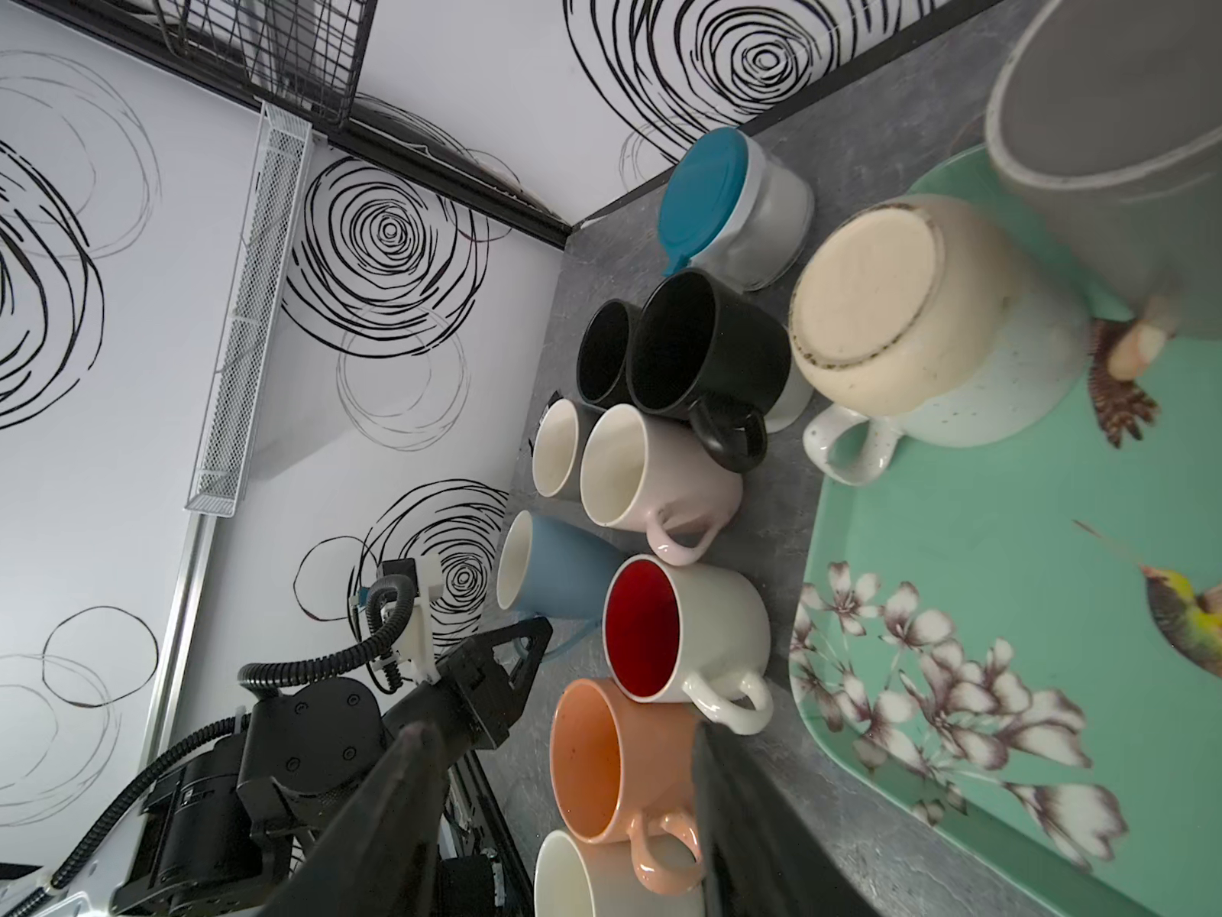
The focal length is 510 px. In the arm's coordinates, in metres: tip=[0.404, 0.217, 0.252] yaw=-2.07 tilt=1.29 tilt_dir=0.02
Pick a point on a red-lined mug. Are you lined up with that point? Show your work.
Red-lined mug: at (682, 627)
Going straight down, the gripper lands at: (1080, 751)
Offset right in the picture ~ -0.134 m
Offset up in the picture ~ 0.061 m
Picture right, in the arm's axes = (cos(yaw), sin(yaw)) = (cos(-2.07), sin(-2.07)) = (-0.479, -0.878)
Picture up, in the arm's axes = (-sin(yaw), cos(yaw)) = (0.878, -0.479)
Move = offset right * picture right + offset up * picture up = -0.134 * (-0.479, -0.878) + 0.061 * (0.878, -0.479) = (0.118, 0.088) m
Goal = tip + move = (0.404, 0.217) + (0.118, 0.088) = (0.522, 0.305) m
Length of the move = sqrt(0.118**2 + 0.088**2) = 0.147 m
Lined up (within 0.02 m)? 0.147 >= 0.02, so no
